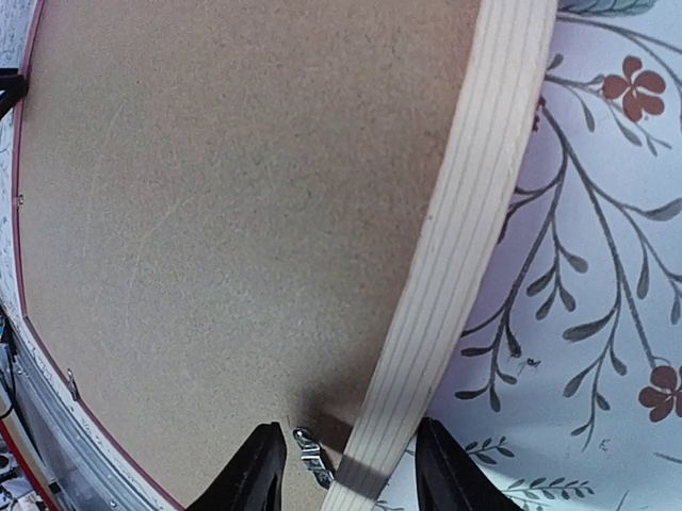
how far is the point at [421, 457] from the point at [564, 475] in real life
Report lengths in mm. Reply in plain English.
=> My estimate is 45mm.
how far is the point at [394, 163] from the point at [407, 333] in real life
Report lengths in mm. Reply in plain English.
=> My estimate is 37mm.
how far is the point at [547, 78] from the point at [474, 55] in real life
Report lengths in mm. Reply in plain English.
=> My estimate is 22mm.
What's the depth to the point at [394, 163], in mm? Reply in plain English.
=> I'd say 79mm.
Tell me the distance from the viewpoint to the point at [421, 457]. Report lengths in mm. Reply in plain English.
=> Maybe 86mm.
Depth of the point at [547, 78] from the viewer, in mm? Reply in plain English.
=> Close to 67mm.
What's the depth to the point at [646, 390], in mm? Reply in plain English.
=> I'd say 66mm.
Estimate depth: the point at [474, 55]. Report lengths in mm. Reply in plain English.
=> Around 60mm.
